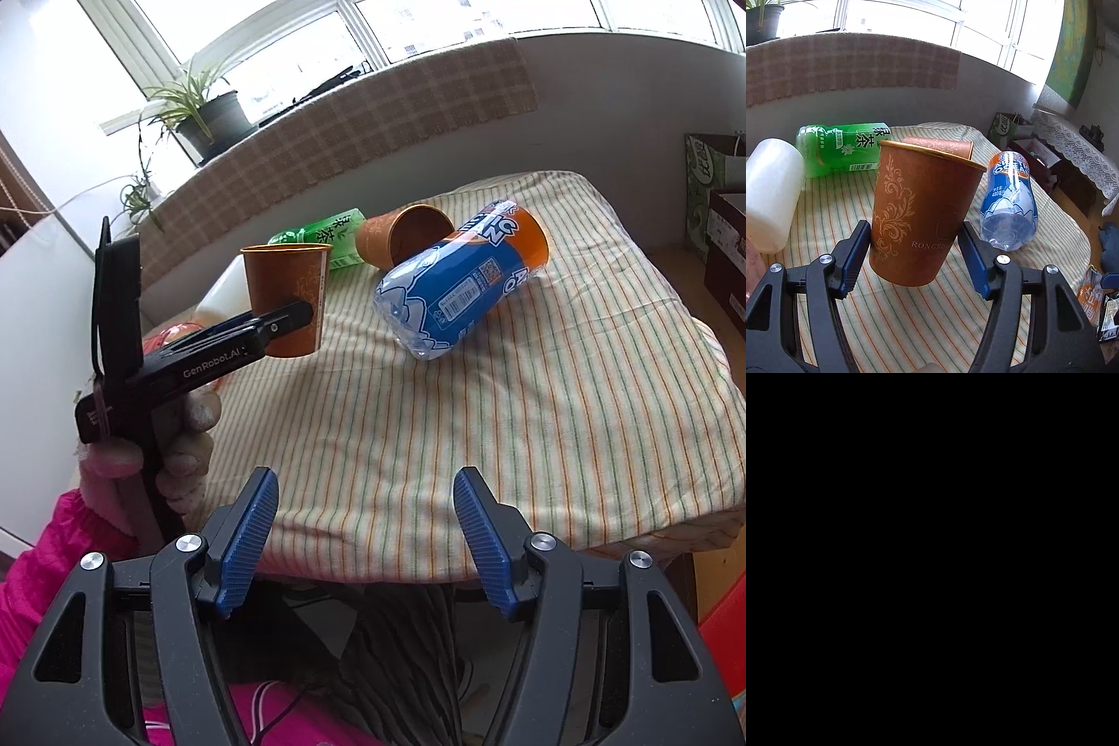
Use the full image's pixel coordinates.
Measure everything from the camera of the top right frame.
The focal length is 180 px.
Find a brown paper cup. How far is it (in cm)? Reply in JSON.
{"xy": [921, 210], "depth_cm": 8.7}
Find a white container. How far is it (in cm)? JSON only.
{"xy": [764, 193], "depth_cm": 10.3}
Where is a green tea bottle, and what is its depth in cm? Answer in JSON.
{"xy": [842, 149], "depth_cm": 18.8}
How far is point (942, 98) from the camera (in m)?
0.47
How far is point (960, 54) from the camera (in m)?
0.40
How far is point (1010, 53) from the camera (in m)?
1.31
